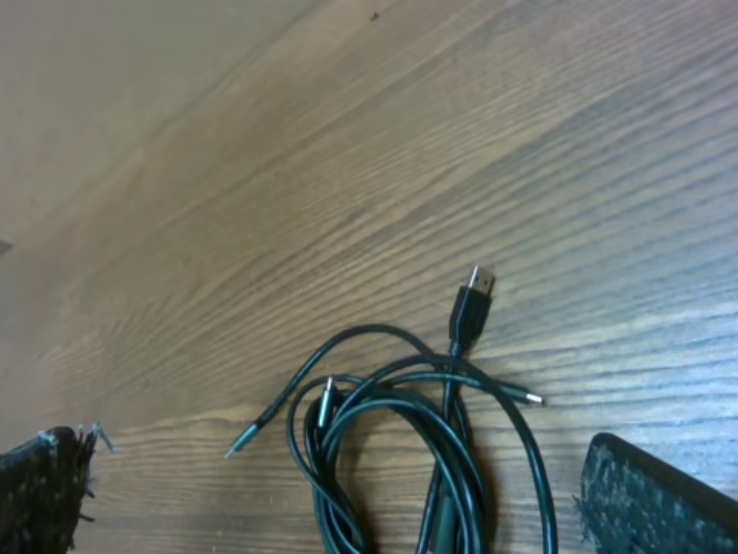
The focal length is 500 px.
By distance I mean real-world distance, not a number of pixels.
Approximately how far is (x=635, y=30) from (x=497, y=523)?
26.0 centimetres

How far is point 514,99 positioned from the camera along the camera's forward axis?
0.989 feet

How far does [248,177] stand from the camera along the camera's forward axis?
17.80 inches

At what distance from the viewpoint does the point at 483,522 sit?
224 millimetres

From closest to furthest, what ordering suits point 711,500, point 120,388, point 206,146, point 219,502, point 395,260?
1. point 711,500
2. point 395,260
3. point 219,502
4. point 120,388
5. point 206,146

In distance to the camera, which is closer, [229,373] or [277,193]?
[229,373]

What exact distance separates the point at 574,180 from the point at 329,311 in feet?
0.554

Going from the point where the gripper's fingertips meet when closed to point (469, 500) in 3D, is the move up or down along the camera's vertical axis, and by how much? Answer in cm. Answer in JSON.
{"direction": "down", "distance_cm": 6.3}

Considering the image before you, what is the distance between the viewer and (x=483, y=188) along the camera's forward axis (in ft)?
0.968

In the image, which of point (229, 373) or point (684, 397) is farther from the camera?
point (229, 373)

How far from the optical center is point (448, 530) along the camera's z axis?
0.717 feet

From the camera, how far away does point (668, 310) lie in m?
0.219

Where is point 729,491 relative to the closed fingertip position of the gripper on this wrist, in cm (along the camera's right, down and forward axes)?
(13.7, 4.4, 9.4)

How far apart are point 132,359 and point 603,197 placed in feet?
1.413

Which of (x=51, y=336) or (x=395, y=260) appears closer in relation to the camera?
(x=395, y=260)

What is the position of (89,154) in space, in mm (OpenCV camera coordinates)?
(-381, -167, 657)

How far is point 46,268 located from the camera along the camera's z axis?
2.344 feet

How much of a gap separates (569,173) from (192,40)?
426 millimetres

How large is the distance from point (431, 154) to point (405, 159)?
2.1 cm

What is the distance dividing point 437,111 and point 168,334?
0.306 metres

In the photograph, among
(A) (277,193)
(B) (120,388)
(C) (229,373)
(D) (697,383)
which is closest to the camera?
(D) (697,383)

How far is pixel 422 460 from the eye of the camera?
26.4cm

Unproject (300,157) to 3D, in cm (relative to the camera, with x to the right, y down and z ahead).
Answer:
(-5.7, -9.9, 41.3)

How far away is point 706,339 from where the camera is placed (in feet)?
0.681

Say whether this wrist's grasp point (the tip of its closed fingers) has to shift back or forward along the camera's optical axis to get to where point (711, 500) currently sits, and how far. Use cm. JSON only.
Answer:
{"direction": "back", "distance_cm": 2.6}

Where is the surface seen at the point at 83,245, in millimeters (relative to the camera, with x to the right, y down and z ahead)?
(-383, -42, 647)

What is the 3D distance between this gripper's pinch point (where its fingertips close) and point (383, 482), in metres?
0.195
